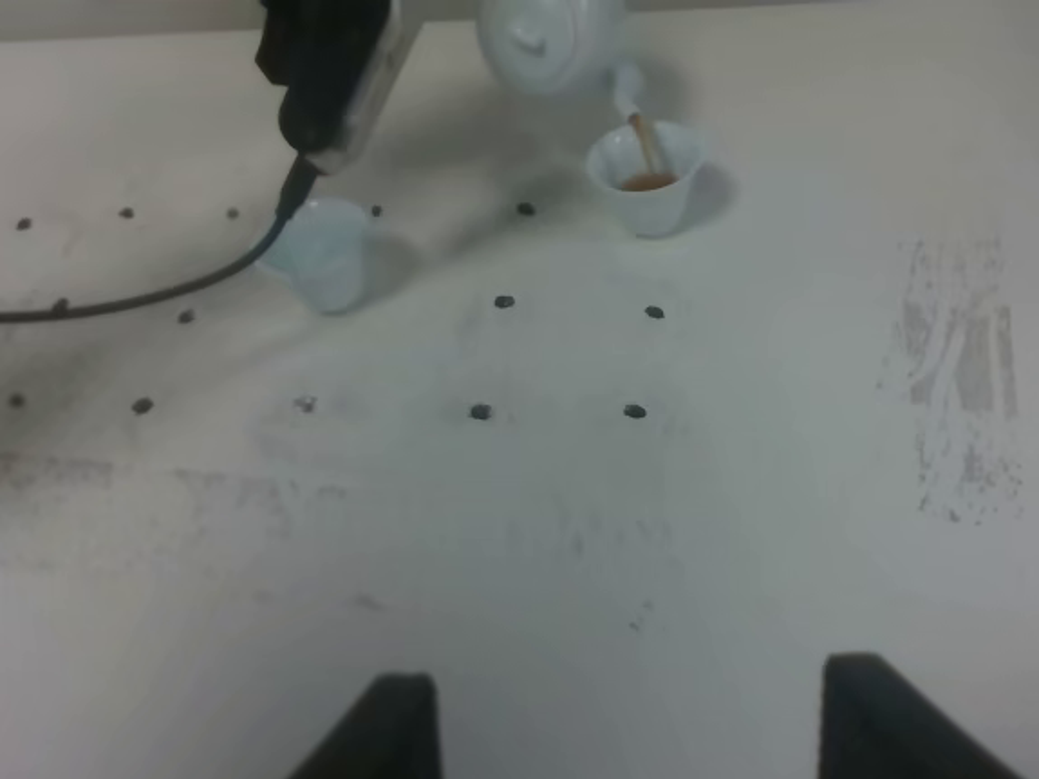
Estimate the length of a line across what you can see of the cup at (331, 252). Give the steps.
Real size ≈ 5.3 cm
Endpoints: (297, 293), (363, 215)
Apparent size = √((363 − 297)² + (293 − 215)²) = 102 px
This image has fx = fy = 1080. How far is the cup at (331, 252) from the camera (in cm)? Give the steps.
Depth = focal length × real size / apparent size = 1080 × 5.3 / 102 = 56.1 cm
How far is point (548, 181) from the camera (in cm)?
60.8
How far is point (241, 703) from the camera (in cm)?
42.1
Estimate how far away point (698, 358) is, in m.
0.504
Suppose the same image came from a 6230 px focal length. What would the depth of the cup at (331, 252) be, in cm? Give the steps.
Depth = focal length × real size / apparent size = 6230 × 5.3 / 102 = 323.7 cm
